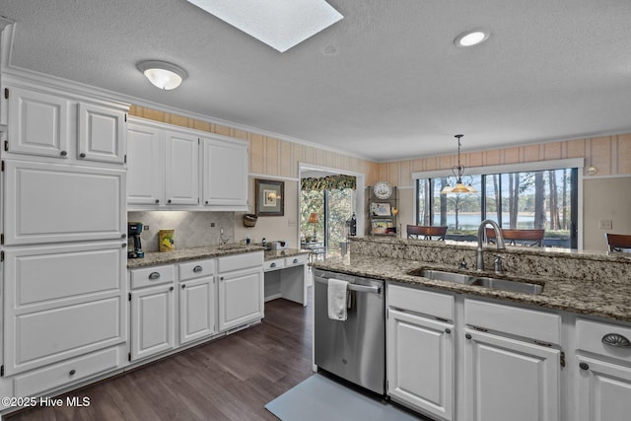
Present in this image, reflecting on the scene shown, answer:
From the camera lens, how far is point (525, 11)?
167 cm

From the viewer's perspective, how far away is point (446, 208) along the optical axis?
19.9 ft

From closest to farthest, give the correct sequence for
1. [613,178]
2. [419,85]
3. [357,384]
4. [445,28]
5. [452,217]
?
[445,28] < [357,384] < [419,85] < [613,178] < [452,217]

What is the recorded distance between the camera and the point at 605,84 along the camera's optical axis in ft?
8.69

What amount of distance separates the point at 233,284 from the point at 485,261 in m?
2.35

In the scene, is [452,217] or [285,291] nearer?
[285,291]

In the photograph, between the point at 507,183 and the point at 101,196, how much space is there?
237 inches

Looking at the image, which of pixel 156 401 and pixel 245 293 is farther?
pixel 245 293

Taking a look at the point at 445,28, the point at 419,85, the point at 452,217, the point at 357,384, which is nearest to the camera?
the point at 445,28

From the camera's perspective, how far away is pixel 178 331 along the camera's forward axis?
2723 millimetres

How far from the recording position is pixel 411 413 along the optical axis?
1.94 meters

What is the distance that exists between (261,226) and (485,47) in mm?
3193

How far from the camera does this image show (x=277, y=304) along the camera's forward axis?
13.8 ft

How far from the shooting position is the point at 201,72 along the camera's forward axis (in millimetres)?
2438

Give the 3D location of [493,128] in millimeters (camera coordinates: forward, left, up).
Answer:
(4109, -2473, 1137)

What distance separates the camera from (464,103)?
314 centimetres

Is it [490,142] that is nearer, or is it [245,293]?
[245,293]

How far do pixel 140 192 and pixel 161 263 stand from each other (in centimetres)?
71

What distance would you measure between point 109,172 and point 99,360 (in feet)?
4.81

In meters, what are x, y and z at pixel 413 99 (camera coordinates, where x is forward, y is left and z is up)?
(3.04, -1.01, 1.15)

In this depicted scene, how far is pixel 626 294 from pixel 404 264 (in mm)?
1222

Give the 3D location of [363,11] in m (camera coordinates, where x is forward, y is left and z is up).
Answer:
(1.67, -0.27, 1.12)

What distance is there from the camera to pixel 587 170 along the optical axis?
4.54 metres
